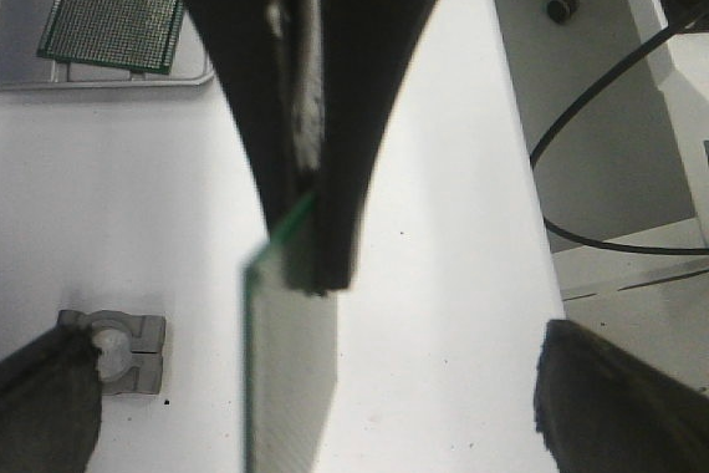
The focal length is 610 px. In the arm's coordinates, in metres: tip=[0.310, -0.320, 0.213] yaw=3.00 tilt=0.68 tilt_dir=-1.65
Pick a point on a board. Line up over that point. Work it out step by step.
Board: at (285, 413)
Going straight down, the gripper lands at: (309, 400)
Error right in the picture ≈ -0.004 m
Error up in the picture ≈ -0.003 m
Picture right, in the arm's axes = (cos(yaw), sin(yaw)) = (cos(3.00), sin(3.00)) = (-0.990, 0.141)
Picture up, in the arm's axes = (-sin(yaw), cos(yaw)) = (-0.141, -0.990)
Move = error right × picture right + error up × picture up = -0.004 × (-0.990, 0.141) + (-0.003) × (-0.141, -0.990) = (0.004, 0.002) m
New position = tip + move = (0.310, -0.320) + (0.004, 0.002) = (0.314, -0.318) m
Length of the move = √(0.004² + 0.002²) = 0.004 m
Lined up to begin with (within 0.02 m)? 0.004 < 0.02, so yes
